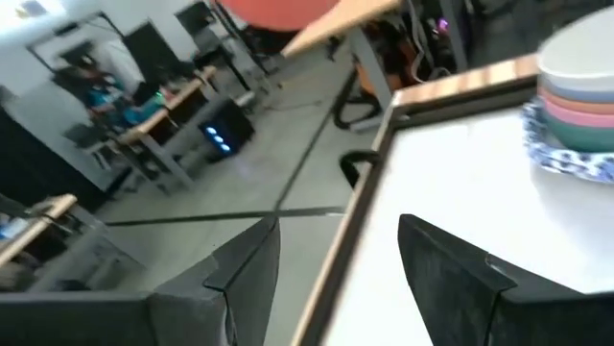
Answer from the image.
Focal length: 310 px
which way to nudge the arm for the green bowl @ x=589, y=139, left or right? Right.
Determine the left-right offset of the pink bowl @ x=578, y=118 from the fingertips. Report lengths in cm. Right by 29.3 cm.
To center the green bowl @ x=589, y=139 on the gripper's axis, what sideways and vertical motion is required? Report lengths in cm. Right by 30.5 cm and down by 2.4 cm.
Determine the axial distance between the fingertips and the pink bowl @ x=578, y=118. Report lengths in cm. 25.4 cm.
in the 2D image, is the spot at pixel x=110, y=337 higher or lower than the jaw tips Lower.
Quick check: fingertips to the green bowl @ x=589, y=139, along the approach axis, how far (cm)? 24.6 cm.
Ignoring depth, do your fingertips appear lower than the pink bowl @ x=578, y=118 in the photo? Yes.
